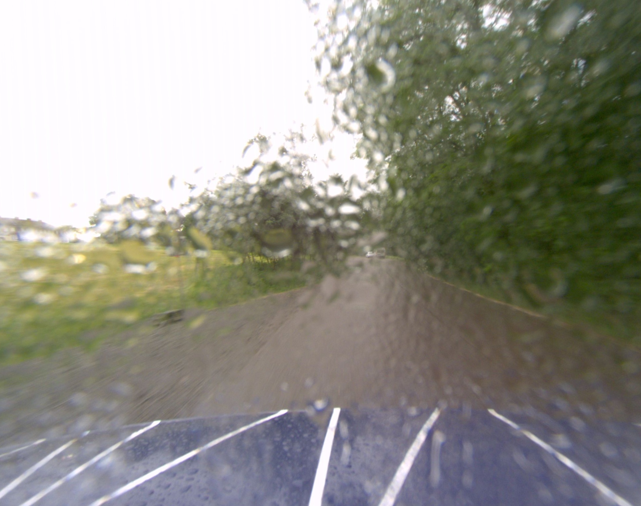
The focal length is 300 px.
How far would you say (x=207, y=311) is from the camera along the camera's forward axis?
33.3ft

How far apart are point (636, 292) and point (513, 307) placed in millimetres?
4074

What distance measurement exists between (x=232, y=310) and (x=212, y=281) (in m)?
4.11

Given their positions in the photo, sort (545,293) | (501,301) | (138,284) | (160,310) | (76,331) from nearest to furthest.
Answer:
(545,293) < (76,331) < (501,301) < (160,310) < (138,284)

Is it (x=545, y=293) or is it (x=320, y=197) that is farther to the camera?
(x=320, y=197)

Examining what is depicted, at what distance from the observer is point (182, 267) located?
24341 millimetres

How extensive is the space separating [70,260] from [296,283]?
19.1 meters

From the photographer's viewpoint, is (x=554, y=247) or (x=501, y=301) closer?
(x=554, y=247)

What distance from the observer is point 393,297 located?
36.6 feet

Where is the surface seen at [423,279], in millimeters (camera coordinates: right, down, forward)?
(6056, 1564, 17204)

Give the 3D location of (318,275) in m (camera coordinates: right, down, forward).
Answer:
(-0.05, 1.64, 21.95)

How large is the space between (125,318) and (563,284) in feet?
34.4

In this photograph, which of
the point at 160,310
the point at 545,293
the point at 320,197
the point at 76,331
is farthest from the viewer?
the point at 320,197

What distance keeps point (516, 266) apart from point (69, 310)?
38.4ft

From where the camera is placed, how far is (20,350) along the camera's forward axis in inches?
237

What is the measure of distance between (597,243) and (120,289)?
15373 millimetres

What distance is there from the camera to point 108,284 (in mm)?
14536

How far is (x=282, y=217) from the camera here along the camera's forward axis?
22.4 meters

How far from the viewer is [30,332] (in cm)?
749

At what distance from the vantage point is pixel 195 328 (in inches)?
296

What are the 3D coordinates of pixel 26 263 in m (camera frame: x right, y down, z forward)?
(-19.16, 0.73, 20.96)

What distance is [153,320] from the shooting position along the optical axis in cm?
761

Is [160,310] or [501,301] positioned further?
[160,310]
